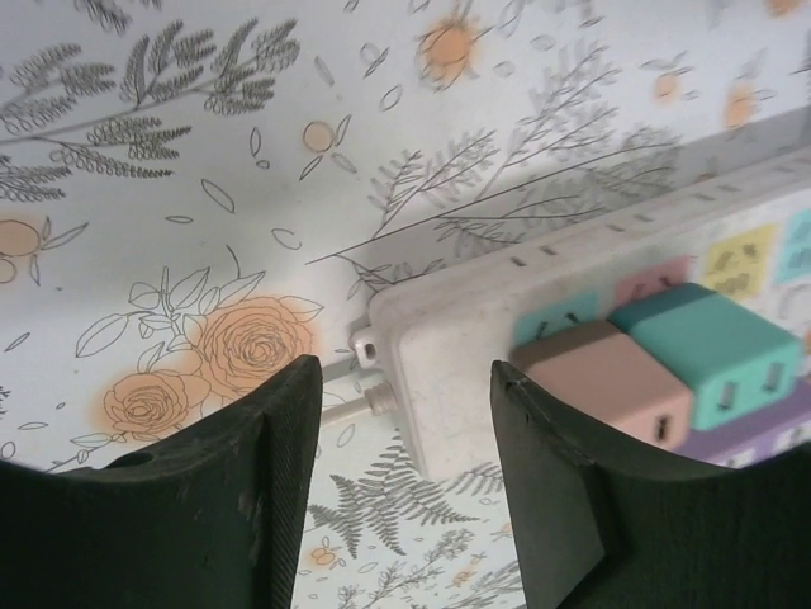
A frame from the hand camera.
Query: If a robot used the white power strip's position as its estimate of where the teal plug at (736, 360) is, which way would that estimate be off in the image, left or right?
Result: Left.
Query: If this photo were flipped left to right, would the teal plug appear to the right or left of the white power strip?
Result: Left.
